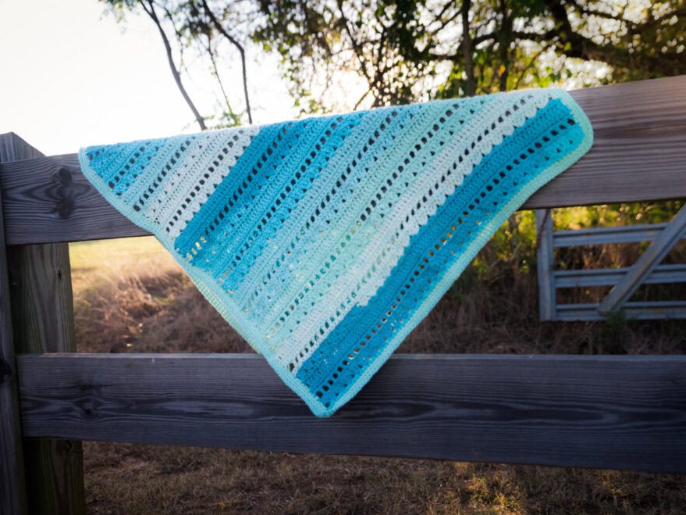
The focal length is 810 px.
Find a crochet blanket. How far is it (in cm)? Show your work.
Location: (339, 218)
Edges: (175, 254), (587, 149)
Span in the image = sqrt((587 - 175)^2 + (254 - 149)^2) = 425 px
True span ≈ 64.0 cm
Distance from the camera = focal length * true span / span in the image = 810 * 64.0 / 425 = 122.0 cm
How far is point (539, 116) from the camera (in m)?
1.144
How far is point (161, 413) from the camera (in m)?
1.340
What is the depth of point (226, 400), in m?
1.299
